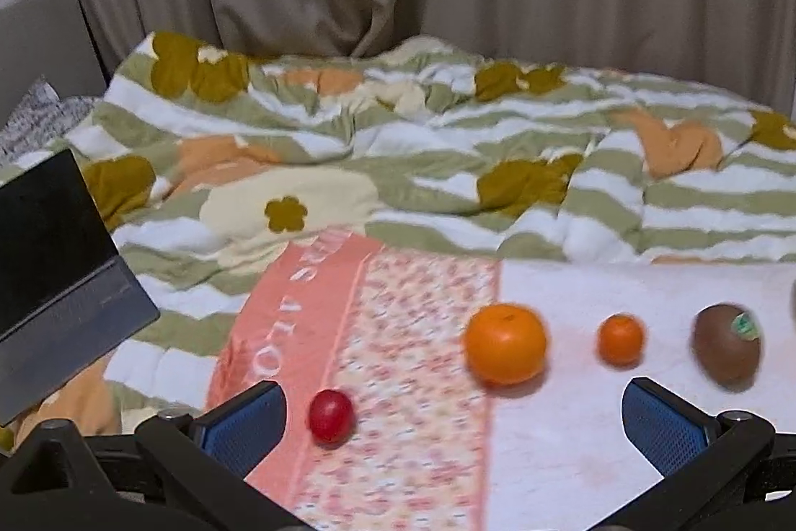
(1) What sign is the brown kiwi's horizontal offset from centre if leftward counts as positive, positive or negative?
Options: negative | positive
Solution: negative
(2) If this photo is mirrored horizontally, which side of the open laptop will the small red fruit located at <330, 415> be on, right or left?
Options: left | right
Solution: left
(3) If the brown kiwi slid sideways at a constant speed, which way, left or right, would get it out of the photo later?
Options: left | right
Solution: left
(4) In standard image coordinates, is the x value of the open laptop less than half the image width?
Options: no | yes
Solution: yes
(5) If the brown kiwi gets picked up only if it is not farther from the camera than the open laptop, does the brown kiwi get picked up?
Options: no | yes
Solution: yes
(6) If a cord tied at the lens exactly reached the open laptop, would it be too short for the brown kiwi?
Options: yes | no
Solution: no
